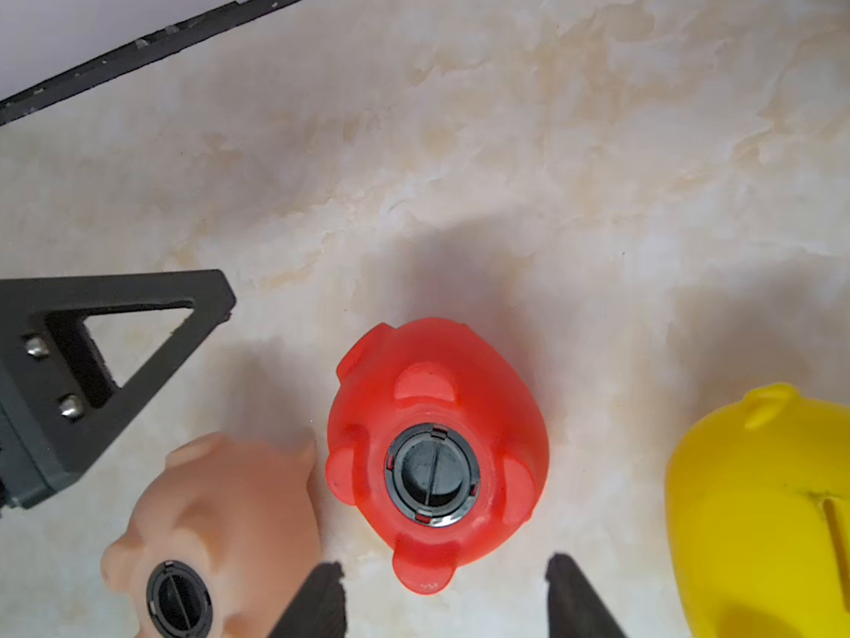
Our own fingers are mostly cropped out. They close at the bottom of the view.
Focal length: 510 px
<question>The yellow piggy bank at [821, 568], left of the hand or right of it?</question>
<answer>Right</answer>
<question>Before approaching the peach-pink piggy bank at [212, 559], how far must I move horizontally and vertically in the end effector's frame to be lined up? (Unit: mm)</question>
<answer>Left 118 millimetres and down 136 millimetres</answer>
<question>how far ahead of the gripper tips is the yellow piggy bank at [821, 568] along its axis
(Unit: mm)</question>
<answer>52 millimetres</answer>
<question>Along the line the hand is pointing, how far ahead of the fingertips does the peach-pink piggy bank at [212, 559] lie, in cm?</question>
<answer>11.3 centimetres</answer>
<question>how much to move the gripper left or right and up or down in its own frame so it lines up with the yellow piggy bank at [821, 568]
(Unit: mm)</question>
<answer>Right 125 millimetres and down 61 millimetres</answer>
